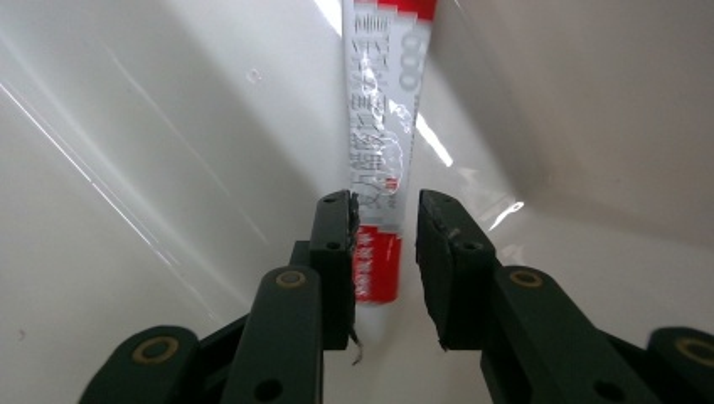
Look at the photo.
Seen from the camera, the spot at [418, 318] lies at a depth of 16.1cm.
From where the picture was taken, the spot at [93, 66] is about 12.9cm away.
Between the spot at [238, 169] and the spot at [418, 318], the distance is 9.9cm.
Measured from the camera, the spot at [209, 49] is 13.0cm away.
The real-world distance between the spot at [108, 292] and the spot at [546, 110] is approximately 18.9cm.
Along the camera's viewing axis, the spot at [546, 110] is 13.8cm out.
The photo places the spot at [108, 292] at a depth of 14.9cm.
